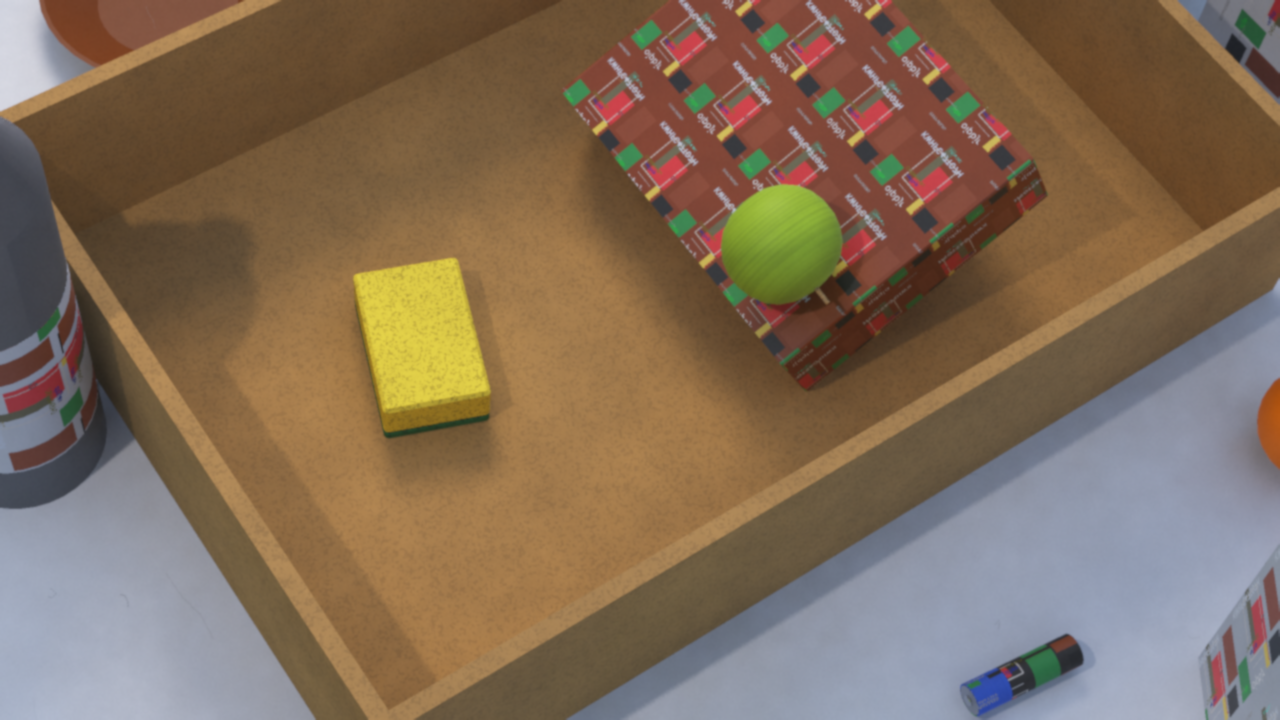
what is distance of the sponge near (421, 348) to the camera
Answer: 1.23 m
How much distance separates the camera from the battery near (1021, 674)?
Answer: 1.18 m
Measure how far the surface at (524, 533) and the sponge near (421, 348) are from each other.
Answer: 0.11 m
What's the as-the-crow-flies distance from the battery near (1021, 674) to the box near (821, 131)?
Answer: 0.31 m
At what distance from the camera does the surface at (1137, 218) appear?
Answer: 1.35 m
